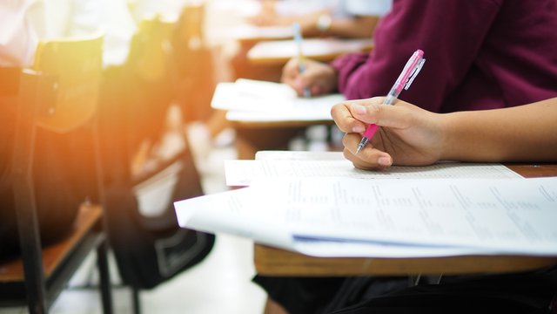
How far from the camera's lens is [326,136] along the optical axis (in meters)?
3.57

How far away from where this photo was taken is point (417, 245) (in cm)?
45

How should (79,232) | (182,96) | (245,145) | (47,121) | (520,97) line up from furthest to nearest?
(182,96) → (245,145) → (79,232) → (47,121) → (520,97)

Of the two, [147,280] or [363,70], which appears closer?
[363,70]

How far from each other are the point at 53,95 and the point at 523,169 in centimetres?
81

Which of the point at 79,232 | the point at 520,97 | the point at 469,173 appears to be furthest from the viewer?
the point at 79,232

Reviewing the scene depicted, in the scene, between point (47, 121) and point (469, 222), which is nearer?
point (469, 222)

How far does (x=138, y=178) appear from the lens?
2035 millimetres

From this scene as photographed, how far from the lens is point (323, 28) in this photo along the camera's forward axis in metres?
2.62

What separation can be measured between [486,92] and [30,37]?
2.88 feet

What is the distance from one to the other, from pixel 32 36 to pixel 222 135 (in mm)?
2969

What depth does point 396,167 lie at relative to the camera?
70 centimetres

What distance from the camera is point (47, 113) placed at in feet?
3.28

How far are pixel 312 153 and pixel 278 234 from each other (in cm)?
34

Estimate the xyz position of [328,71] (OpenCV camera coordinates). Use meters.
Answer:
(0.13, -0.21, 1.34)

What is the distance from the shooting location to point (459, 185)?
1.96 feet

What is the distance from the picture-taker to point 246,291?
1.92 m

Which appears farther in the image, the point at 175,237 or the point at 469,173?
the point at 175,237

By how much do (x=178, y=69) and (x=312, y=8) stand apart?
3.87 feet

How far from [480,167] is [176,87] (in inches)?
77.4

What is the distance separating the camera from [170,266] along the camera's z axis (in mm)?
1839

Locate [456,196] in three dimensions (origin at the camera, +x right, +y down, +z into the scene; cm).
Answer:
(19, 4, 56)

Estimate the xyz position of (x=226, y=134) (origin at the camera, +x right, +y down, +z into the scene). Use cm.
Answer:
(-39, -17, 409)
